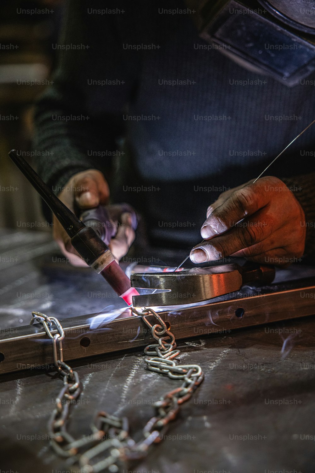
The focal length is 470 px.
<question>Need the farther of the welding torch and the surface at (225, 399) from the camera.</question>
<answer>The welding torch.</answer>
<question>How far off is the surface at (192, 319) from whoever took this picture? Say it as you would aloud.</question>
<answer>Forty-eight centimetres.</answer>
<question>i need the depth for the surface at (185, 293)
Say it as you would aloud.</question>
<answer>Forty-six centimetres.</answer>
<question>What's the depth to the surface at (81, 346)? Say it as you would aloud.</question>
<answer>Forty-five centimetres.</answer>
